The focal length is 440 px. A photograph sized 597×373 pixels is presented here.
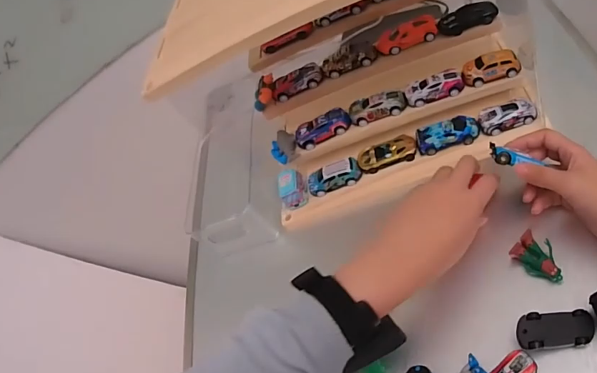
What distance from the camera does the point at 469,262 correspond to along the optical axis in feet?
1.322

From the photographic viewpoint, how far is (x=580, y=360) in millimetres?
291

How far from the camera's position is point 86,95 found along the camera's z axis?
0.826 m

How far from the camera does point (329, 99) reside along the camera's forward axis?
613 mm

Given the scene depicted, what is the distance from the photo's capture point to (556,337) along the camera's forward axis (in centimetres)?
29.7

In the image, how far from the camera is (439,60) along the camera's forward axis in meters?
0.450

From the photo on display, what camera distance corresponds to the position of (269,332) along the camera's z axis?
30.4cm

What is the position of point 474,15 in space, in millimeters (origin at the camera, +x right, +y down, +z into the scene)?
(186, -191, 426)

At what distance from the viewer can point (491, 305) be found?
0.364 m

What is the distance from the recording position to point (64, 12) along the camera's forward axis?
2.182 feet
